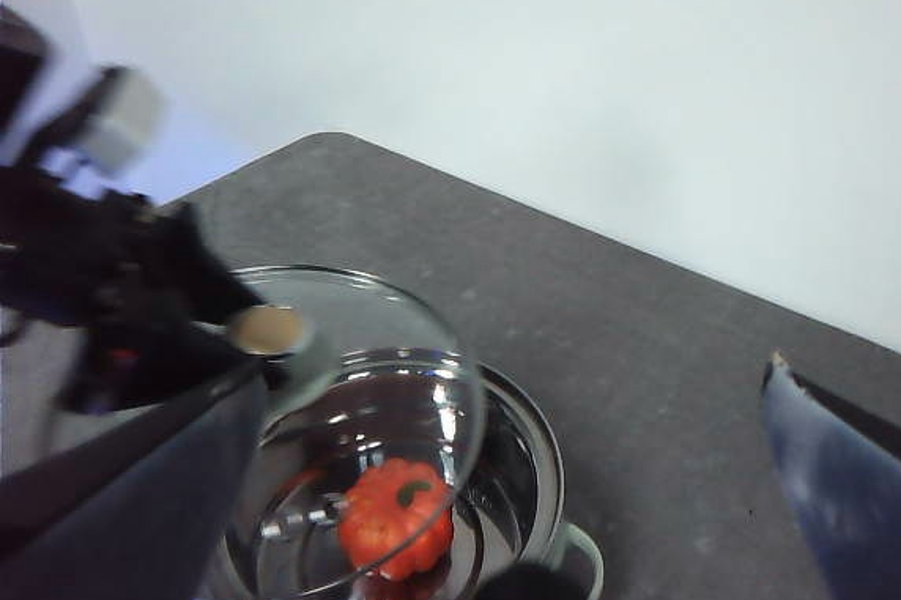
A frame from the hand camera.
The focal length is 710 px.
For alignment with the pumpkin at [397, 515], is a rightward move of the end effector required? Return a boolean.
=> false
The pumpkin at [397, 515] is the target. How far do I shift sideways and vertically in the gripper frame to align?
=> 3.2 inches to the left, 10.9 inches down
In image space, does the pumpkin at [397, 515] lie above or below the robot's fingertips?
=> below
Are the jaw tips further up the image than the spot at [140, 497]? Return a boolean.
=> true
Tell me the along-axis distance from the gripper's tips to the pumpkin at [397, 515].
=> 10.7 inches
